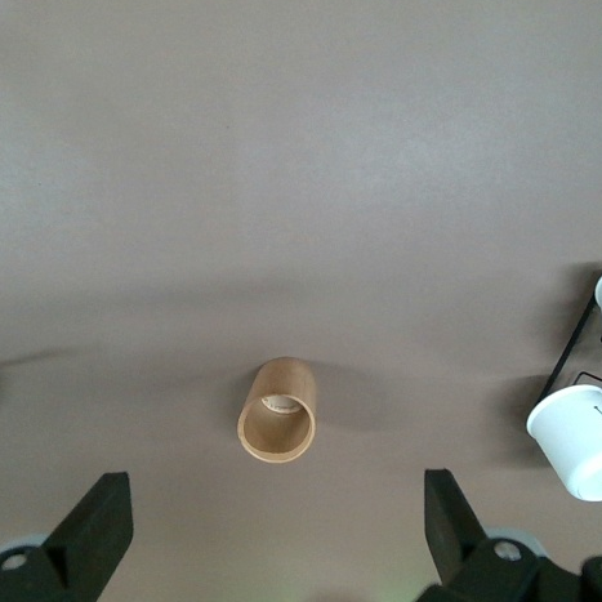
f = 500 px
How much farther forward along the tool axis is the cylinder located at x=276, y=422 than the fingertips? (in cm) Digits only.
42.3
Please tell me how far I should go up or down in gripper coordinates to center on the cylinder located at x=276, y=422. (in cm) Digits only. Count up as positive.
-14.4
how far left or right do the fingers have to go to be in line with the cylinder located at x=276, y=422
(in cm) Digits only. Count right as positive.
-2.8
